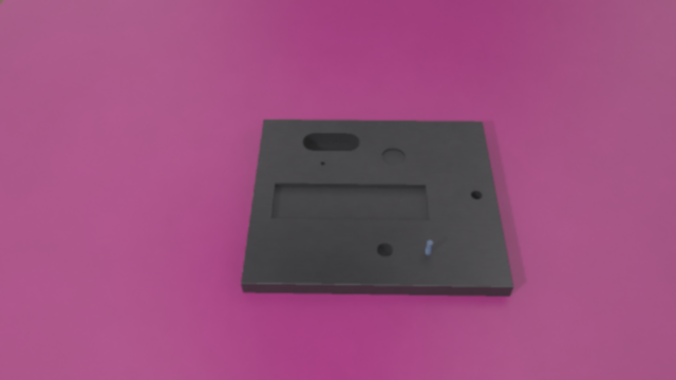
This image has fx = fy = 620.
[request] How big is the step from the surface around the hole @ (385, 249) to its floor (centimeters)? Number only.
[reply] 0.7
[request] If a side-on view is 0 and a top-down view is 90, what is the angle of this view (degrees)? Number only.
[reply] 50
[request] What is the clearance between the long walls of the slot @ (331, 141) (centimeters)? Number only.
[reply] 2.4
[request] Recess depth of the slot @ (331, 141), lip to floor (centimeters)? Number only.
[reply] 1.3
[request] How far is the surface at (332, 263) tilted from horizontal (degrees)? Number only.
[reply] 0
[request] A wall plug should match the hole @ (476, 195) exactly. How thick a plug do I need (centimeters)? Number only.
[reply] 1.0
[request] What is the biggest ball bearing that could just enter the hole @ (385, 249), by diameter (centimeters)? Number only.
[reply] 1.4
